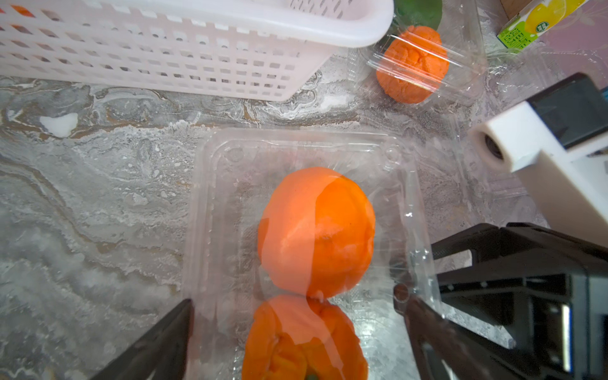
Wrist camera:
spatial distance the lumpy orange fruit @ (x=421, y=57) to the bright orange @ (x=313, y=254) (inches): 8.0
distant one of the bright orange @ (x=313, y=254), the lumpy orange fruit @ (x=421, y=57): lumpy orange fruit
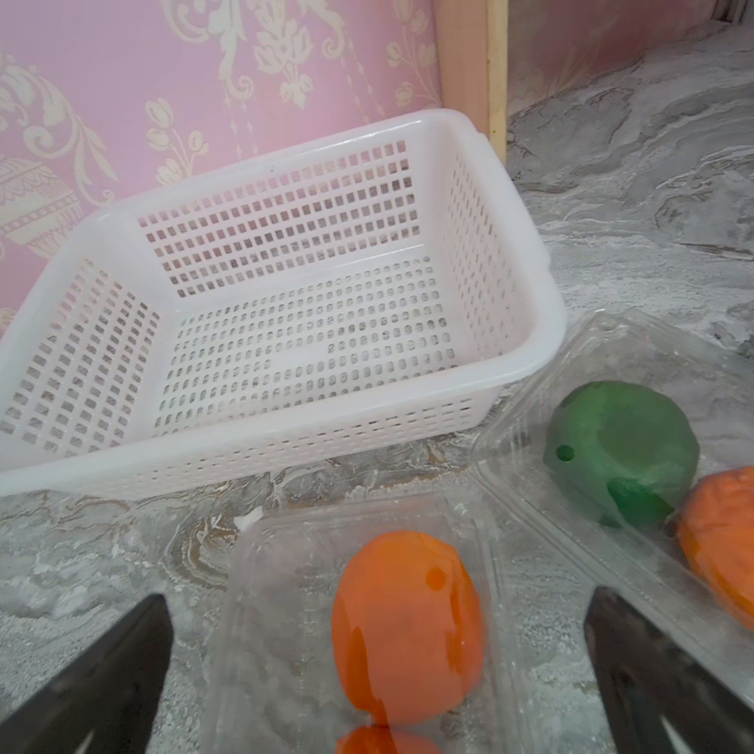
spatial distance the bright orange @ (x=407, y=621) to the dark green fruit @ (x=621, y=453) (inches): 5.0
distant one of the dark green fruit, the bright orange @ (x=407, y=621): dark green fruit
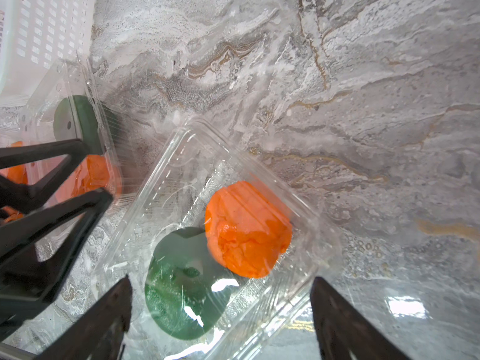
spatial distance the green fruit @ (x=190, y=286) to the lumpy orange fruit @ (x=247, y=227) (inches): 2.2
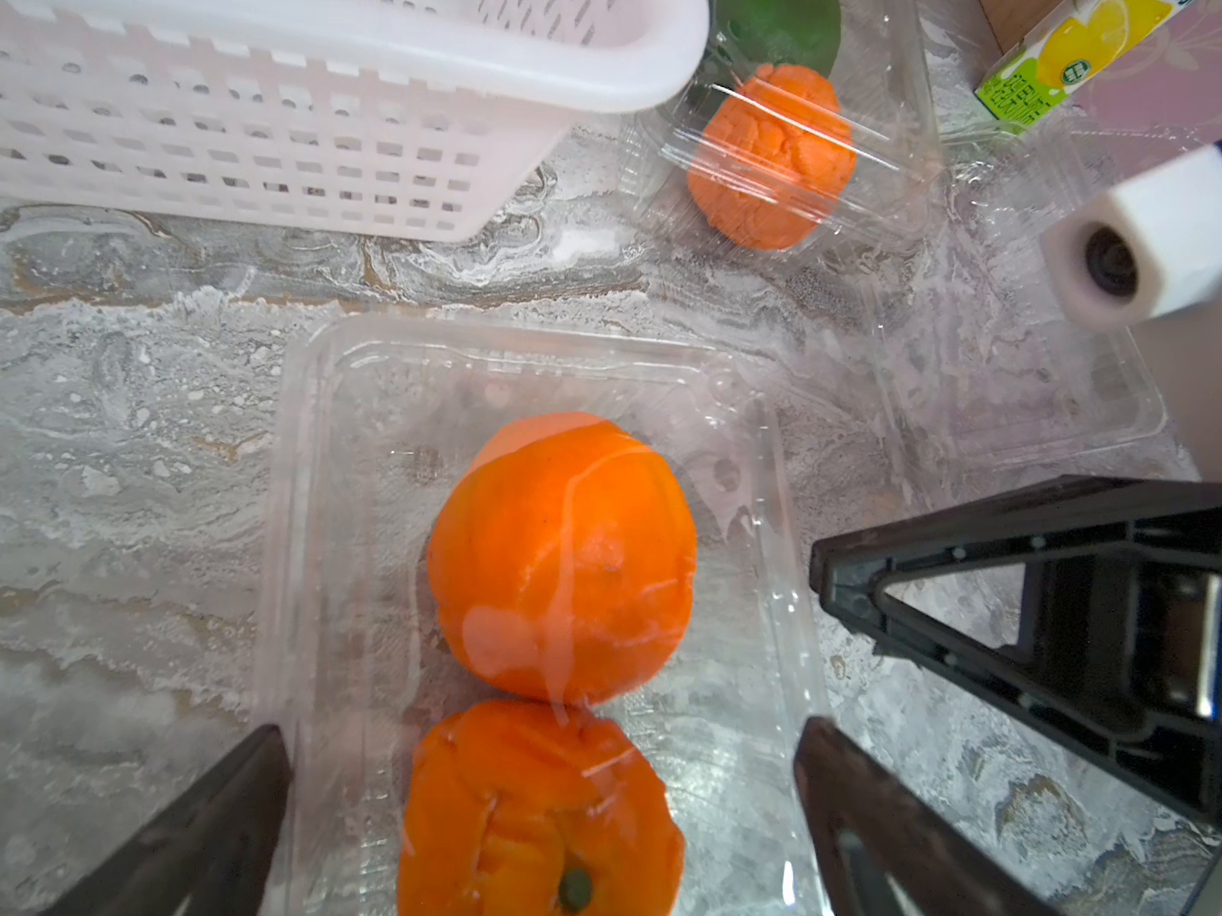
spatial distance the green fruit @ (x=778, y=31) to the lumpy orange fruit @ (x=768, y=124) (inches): 2.3
